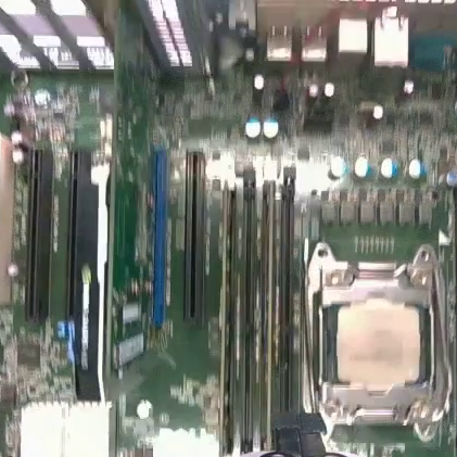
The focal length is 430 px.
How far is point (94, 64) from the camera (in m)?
0.223
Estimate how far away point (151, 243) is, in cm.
21.0
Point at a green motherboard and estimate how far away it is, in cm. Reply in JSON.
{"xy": [130, 327], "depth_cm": 17.9}
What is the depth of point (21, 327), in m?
0.225
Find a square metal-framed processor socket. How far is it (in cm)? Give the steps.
Location: (376, 345)
Endpoints: (377, 423), (379, 262)
Apparent span = sqrt((379 - 377)^2 + (423 - 262)^2) = 161 px
True span: about 8.4 cm
Depth = focal length * true span / apparent span = 430 * 8.4 / 161 = 22.4 cm
